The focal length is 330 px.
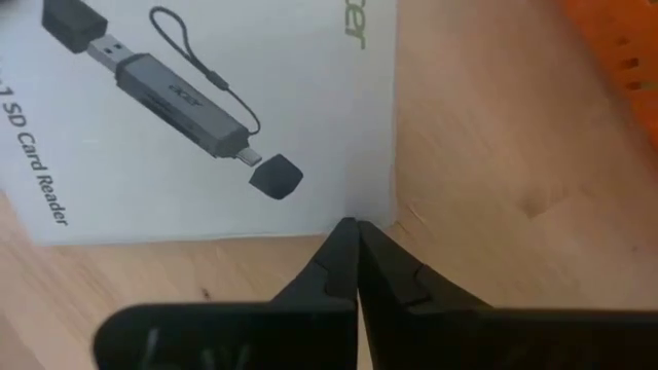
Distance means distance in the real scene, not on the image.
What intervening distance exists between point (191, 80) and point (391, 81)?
0.057 metres

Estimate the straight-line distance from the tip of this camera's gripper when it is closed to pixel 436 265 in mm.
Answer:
27

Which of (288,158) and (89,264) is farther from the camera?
(89,264)

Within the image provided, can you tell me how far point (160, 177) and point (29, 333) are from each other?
0.321 ft

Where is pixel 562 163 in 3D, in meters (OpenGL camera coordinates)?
(0.075, 0.006, -0.105)

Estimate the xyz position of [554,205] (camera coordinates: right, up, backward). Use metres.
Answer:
(0.073, -0.007, -0.106)

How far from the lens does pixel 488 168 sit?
0.108m

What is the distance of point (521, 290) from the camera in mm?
109

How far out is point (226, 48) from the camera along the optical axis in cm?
9.2

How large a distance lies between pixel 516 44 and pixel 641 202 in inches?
2.48

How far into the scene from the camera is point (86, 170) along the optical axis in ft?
0.323

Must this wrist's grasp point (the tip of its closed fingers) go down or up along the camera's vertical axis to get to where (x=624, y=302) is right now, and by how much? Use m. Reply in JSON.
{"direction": "down", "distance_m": 0.020}

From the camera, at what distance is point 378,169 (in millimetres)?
101

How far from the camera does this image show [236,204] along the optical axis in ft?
0.332

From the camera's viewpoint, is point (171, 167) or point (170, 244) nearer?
point (171, 167)

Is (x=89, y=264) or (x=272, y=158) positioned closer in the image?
(x=272, y=158)

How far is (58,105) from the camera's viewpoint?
9.3cm

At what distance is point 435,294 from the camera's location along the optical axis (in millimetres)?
61

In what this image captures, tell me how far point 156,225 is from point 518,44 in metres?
0.128

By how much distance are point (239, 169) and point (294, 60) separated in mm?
35

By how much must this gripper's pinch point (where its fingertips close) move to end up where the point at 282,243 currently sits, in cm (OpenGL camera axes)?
(-2.7, -0.2, -0.7)

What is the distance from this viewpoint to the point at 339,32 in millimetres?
93

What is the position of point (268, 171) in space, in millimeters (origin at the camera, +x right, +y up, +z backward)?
(-17, 4, -98)

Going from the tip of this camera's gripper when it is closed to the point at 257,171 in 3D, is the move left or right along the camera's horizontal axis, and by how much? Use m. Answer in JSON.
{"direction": "left", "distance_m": 0.031}
